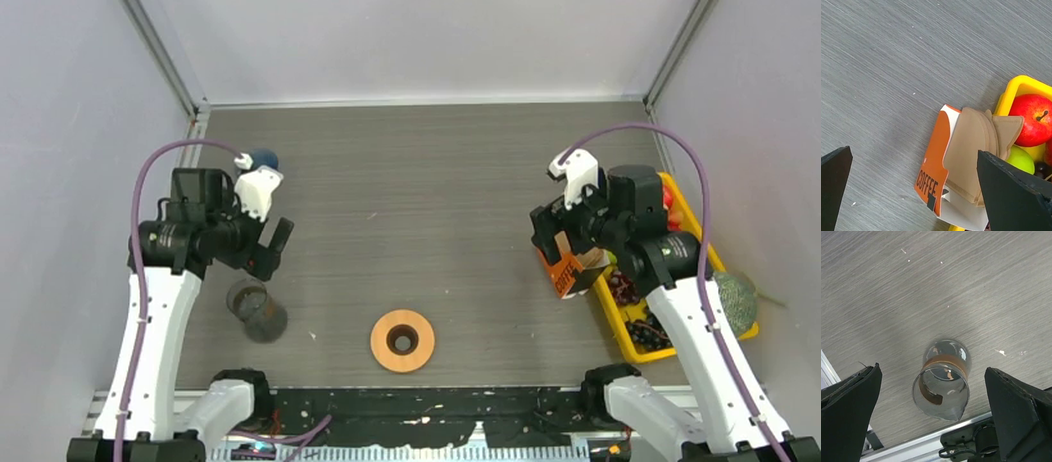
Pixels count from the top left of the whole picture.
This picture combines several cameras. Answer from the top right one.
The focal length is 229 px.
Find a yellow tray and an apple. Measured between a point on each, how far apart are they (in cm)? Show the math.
Yellow tray: at (1011, 88), depth ≈ 31.3 cm
Apple: at (1033, 119), depth ≈ 30.6 cm
Gap in the image plane ≈ 5.1 cm
Depth gap = 31.3 - 30.6 = 0.7 cm
Straight-line distance = √(gap in the image plane² + depth gap²) = √(5.1² + 0.7²) = 5.1 cm
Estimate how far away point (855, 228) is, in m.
0.345
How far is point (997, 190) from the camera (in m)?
0.111
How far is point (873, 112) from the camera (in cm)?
35.4
